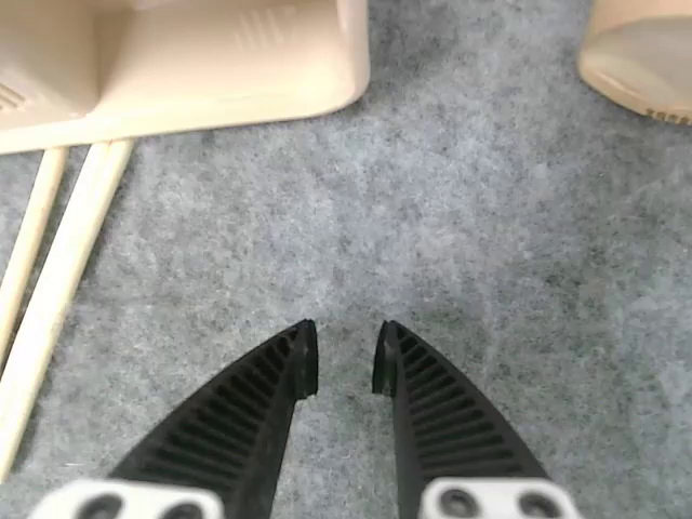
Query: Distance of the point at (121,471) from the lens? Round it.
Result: Around 8 cm.
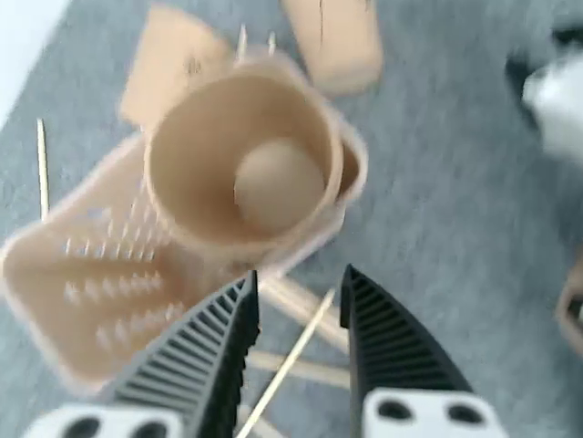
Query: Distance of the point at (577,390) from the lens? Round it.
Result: Around 26 cm.
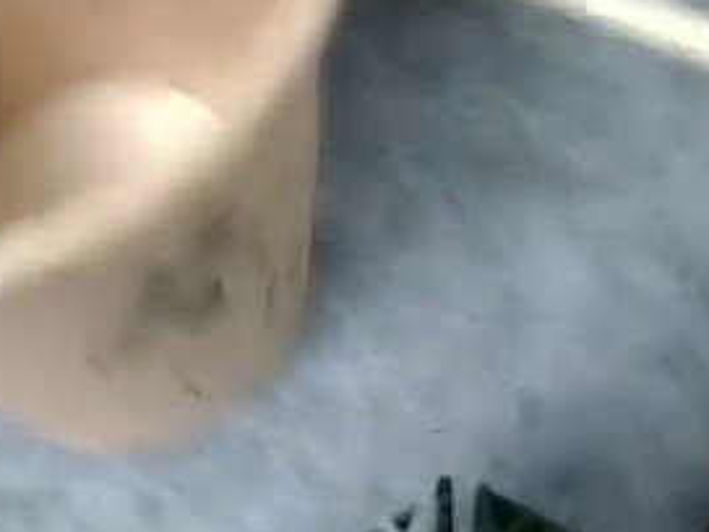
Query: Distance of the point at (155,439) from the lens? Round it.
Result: Around 17 cm.
